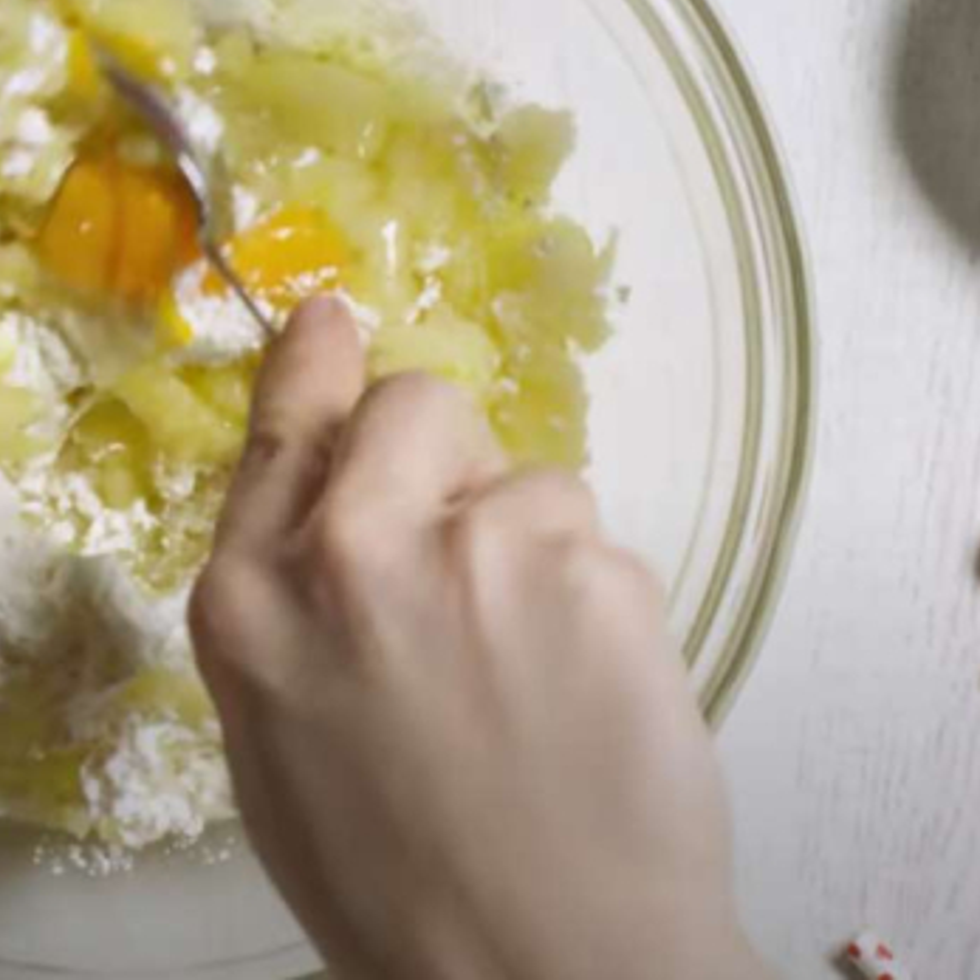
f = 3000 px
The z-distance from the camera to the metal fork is 47.8 centimetres.
